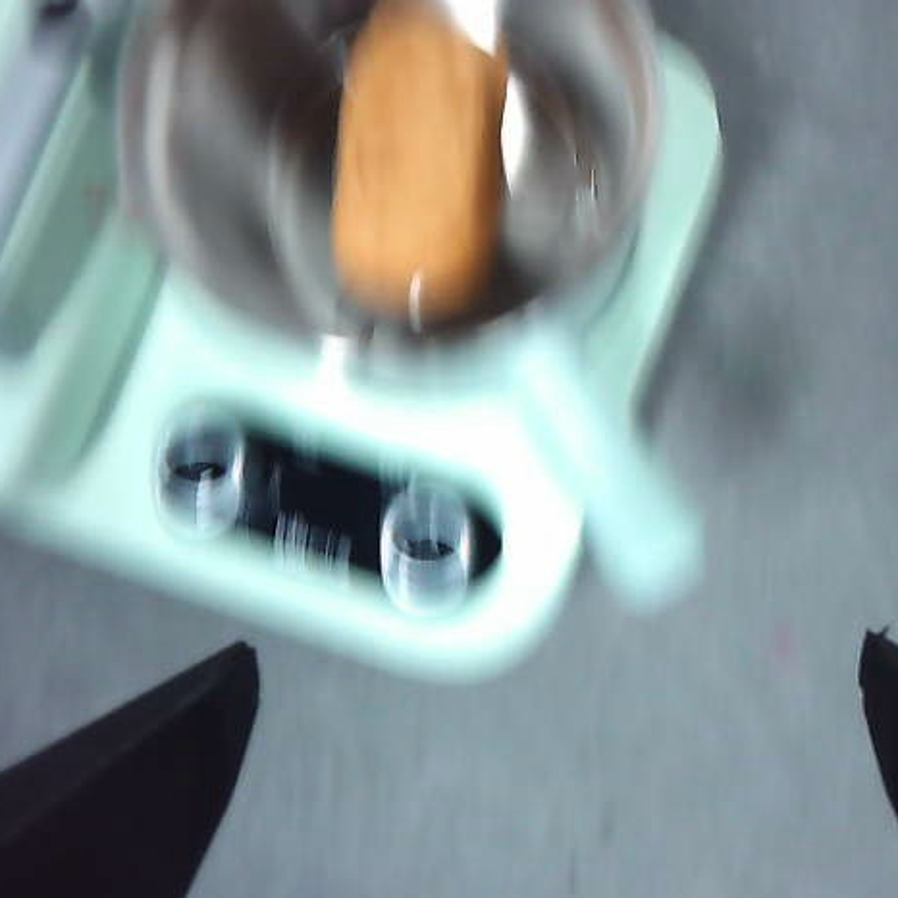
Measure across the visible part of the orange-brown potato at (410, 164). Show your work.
True size ≈ 5.0 cm
Edges: (335, 160), (504, 170)
Size in the image = √((504 − 335)² + (170 − 160)²) = 169 px
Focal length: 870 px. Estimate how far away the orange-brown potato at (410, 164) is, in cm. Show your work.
Depth = focal length × true size ÷ size in the image = 870 × 5.0 ÷ 169 = 25.7 cm
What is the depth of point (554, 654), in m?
0.373
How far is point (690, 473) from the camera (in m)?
0.377
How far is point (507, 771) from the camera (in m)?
0.370
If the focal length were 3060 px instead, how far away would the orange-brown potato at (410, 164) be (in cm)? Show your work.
Depth = focal length × true size ÷ size in the image = 3060 × 5.0 ÷ 169 = 90.5 cm
